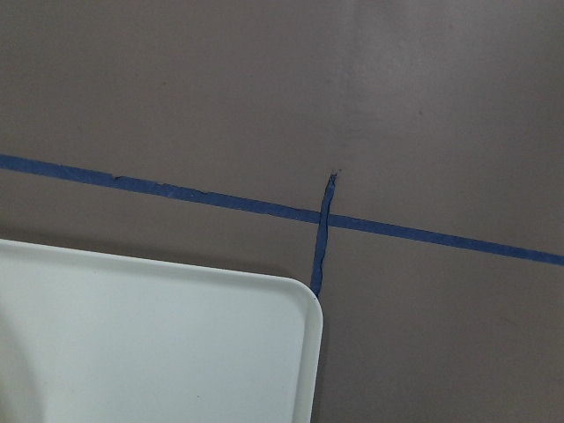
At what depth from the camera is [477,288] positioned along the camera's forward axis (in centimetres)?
37.4

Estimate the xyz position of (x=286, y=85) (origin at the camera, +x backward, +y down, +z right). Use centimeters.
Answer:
(-34.0, -10.7, 0.4)

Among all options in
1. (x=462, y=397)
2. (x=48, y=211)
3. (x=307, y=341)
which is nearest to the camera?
(x=48, y=211)

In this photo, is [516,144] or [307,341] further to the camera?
[516,144]

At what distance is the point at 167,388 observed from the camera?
11.71 inches

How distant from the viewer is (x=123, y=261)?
28.9 centimetres

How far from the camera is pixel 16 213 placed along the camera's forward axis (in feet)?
0.924

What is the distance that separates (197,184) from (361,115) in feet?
0.504

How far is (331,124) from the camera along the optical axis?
1.142 ft

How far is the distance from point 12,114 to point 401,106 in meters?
0.307

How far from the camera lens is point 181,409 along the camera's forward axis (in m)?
0.299

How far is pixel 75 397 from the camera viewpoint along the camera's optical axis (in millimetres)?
282

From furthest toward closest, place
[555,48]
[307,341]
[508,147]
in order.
[555,48] → [508,147] → [307,341]

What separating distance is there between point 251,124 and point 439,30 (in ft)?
0.676

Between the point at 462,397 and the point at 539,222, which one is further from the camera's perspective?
the point at 539,222

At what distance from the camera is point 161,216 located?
0.307 metres

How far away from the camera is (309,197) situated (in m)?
0.339

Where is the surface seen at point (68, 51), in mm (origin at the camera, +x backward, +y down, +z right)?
(-298, -119, -156)

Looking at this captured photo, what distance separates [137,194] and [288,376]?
0.181 meters

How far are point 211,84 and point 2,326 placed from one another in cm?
22.8

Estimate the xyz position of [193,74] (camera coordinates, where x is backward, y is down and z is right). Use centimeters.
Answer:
(-32.1, -10.9, -7.0)

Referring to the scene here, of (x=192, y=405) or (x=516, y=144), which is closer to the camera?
(x=192, y=405)

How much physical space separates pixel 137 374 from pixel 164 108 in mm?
196
